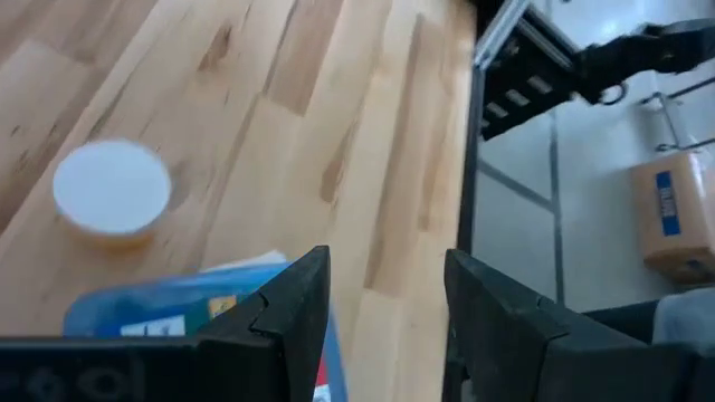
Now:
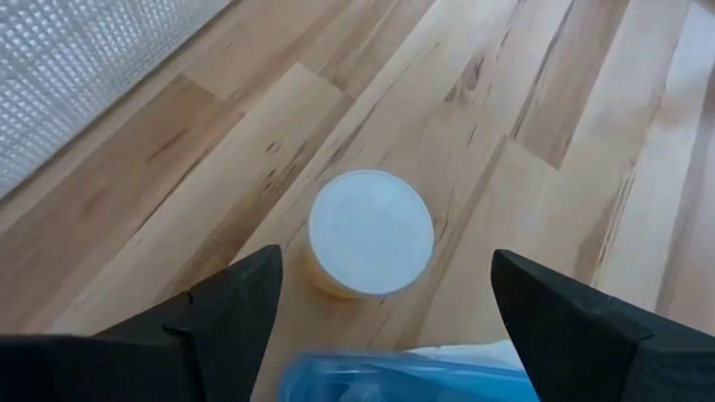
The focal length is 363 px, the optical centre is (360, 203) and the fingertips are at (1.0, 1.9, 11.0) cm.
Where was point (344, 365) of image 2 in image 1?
[133, 292]
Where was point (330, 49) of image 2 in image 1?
[66, 24]
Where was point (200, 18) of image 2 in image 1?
out of view
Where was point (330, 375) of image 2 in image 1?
[121, 301]
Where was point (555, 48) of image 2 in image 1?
[294, 16]
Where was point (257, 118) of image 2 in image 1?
out of view
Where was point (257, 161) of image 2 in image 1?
[3, 144]
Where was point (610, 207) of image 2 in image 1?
[344, 143]
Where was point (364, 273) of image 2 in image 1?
[113, 214]
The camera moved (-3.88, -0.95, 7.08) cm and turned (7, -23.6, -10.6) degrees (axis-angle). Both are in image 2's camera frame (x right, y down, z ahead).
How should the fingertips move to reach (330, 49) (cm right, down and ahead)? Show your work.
Match in image 1: (66, 24)
Lens distortion: small
Without the rotation = (66, 24) rotated by (-7, 23.6, 10.6) degrees = (291, 75)
Shift in x = 291 - 330 = -39 px
Pixels from centre = 291 - 360 = -69 px
Depth = (focal length × move right - pixels from centre × move ahead) / shift = (363 × (-3.88) - (-69) × 7.08) / (-39) = (-1408.44 - (-488.52)) / (-39) = -919.92 / (-39) = 23.6 cm
Right of the camera = (x - centre x) × depth / focal length = (330 - 360) × 23.6 / 363 = -2.0 cm
Down from the camera = (y - centre y) × depth / focal length = (49 - 203) × 23.6 / 363 = -10.0 cm
From the fingertips = (right, down, depth) - fingertips = (-2.0, -10.0, 23.6) - (1.0, 1.9, 11.0) = (-3.0, -11.9, 12.6) cm
Between the fingers? no
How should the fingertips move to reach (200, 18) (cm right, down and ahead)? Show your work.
Match in image 1: out of view, so can't triangulate
Depth ≈ 20.1 cm
Right of the camera ≈ -9.0 cm
Down from the camera ≈ -10.4 cm
From the fingertips = (right, down, depth) - fingertips = (-9.0, -10.4, 20.1) - (1.0, 1.9, 11.0) = (-10.0, -12.3, 9.1) cm
Between the fingers? no
